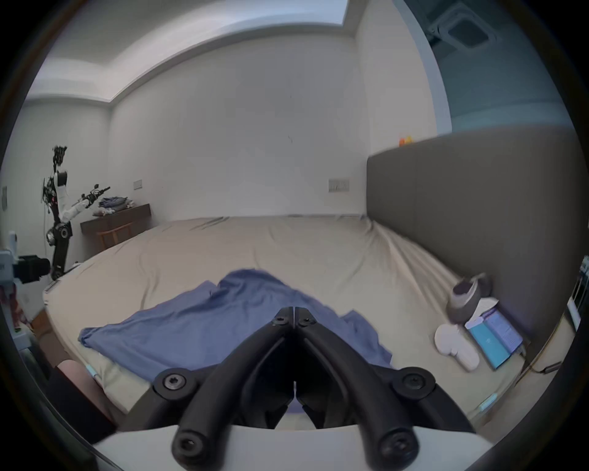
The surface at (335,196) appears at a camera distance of 142.3 cm.
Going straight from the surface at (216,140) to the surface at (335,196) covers 116.3 cm.
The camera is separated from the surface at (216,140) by 129.6 cm.
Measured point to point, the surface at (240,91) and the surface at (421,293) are 183.2 cm apart.
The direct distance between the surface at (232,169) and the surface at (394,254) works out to 137.1 cm.
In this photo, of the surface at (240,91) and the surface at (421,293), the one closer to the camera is the surface at (421,293).
